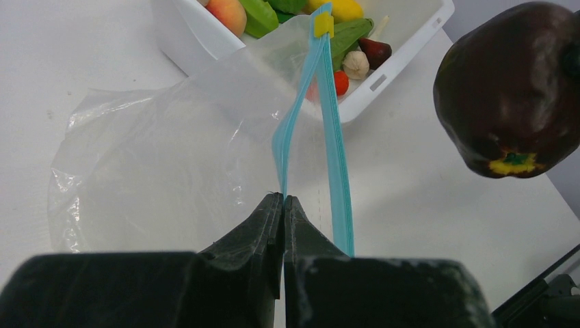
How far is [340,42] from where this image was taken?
19.28 inches

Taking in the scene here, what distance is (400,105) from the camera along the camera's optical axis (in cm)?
56.5

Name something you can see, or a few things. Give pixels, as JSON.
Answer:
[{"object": "thin blue zipper", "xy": [338, 171]}, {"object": "single clear crinkly zip-top bag", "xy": [158, 171]}]

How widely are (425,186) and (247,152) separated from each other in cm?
30.6

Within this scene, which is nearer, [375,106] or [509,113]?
[509,113]

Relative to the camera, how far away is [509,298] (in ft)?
1.506

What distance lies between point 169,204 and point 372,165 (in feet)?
1.000

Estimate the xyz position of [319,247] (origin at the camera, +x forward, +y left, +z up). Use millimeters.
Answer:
(83, -7, -23)

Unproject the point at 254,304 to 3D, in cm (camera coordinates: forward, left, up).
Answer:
(6.2, 0.8, -2.9)

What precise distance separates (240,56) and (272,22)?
0.215m

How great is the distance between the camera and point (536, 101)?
127 mm

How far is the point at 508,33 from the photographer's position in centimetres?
13.6

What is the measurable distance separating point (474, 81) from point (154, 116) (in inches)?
13.92

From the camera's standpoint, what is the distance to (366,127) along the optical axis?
50.9 centimetres

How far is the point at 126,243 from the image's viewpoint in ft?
1.028

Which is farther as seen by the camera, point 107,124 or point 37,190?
point 107,124

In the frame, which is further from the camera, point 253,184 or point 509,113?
point 253,184

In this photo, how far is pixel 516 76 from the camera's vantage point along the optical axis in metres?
0.130
